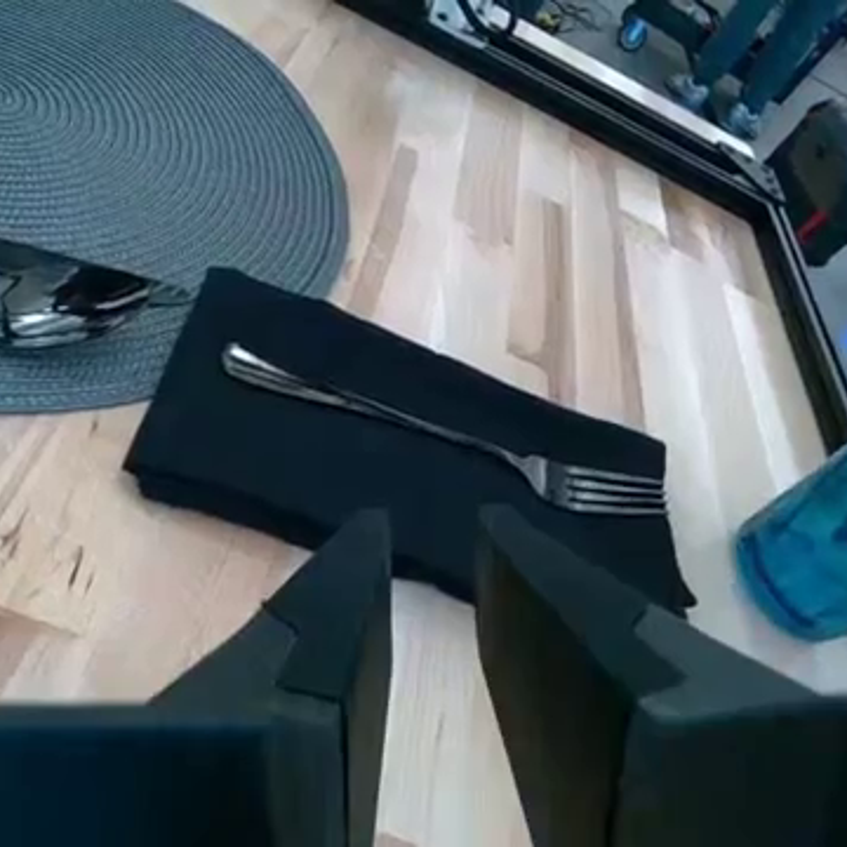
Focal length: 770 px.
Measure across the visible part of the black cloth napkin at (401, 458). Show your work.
True span ~ 23.8 cm
Opposite edges: (163, 374), (673, 554)
Span in the image = sqrt((673 - 163)**2 + (554 - 374)**2) = 541 px
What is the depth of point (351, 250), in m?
0.404
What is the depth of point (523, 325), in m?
0.426
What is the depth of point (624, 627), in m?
0.070
